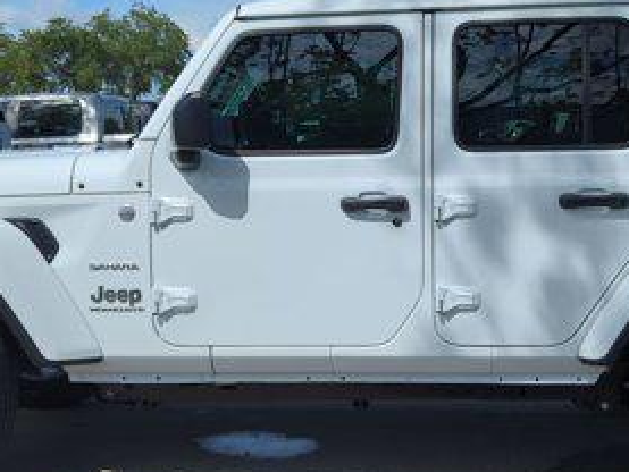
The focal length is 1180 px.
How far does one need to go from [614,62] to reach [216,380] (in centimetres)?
195

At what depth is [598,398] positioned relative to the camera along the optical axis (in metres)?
4.68

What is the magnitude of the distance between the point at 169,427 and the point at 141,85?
55103mm

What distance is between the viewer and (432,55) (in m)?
4.46

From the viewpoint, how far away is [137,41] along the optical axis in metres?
57.7

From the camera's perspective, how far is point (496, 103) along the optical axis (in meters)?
4.44

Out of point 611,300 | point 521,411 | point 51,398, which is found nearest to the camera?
point 611,300

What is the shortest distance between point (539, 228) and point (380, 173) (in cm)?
63

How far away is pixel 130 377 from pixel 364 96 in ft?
4.69

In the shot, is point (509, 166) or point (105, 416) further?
point (105, 416)

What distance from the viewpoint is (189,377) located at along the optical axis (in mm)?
4620

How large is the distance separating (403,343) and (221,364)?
27.7 inches

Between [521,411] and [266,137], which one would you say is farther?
[521,411]

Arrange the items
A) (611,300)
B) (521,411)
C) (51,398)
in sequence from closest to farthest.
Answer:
(611,300)
(51,398)
(521,411)

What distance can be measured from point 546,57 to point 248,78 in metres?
1.14

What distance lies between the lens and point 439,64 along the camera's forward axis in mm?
4453

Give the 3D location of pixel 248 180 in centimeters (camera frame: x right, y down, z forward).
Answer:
(-25, -21, 448)

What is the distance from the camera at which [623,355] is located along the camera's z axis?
4474 millimetres

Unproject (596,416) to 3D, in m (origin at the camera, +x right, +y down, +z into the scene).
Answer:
(1.48, 0.95, 6.15)

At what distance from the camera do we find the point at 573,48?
4418 millimetres

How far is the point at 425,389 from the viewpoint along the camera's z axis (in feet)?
15.1

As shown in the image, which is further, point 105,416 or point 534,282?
point 105,416

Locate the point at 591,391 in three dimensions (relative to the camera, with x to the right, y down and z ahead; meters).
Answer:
(1.09, 0.61, 4.63)
